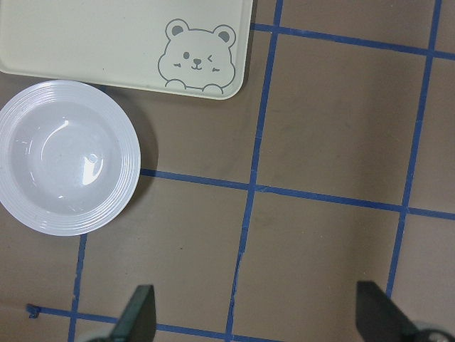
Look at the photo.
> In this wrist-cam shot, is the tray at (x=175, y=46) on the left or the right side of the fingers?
Pretty sure it's left.
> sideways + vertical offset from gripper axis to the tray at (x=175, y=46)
In the tool frame, pointing the fingers straight at the tray at (x=175, y=46) calls for a shift of 9.2 centimeters to the left and 20.4 centimeters up.
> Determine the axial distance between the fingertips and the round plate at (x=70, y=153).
The round plate at (x=70, y=153): 34.5 centimeters.
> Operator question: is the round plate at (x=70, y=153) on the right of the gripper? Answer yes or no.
no
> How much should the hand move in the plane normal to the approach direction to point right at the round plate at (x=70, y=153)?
Shift 25.3 centimeters to the left and 4.6 centimeters up.
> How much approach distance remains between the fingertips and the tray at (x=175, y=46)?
That'd be 35.5 centimeters.
